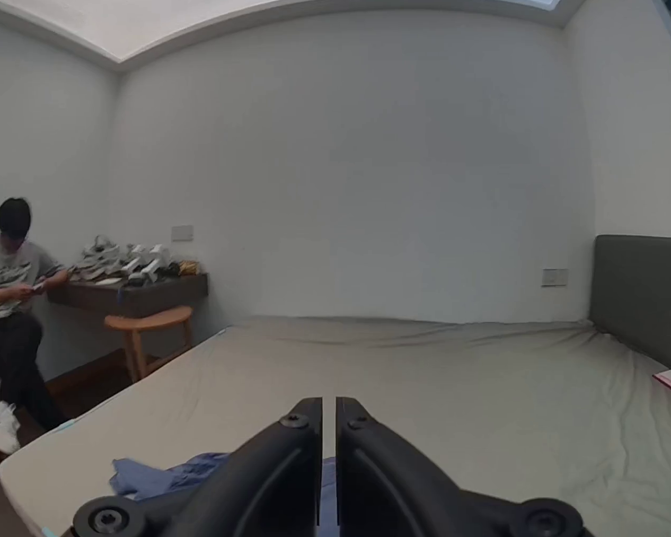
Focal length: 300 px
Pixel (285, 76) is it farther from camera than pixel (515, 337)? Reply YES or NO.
YES

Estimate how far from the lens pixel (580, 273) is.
It's roughly 1.33 m from the lens.

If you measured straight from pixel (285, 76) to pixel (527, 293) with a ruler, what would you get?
Looks like 1.81 m.

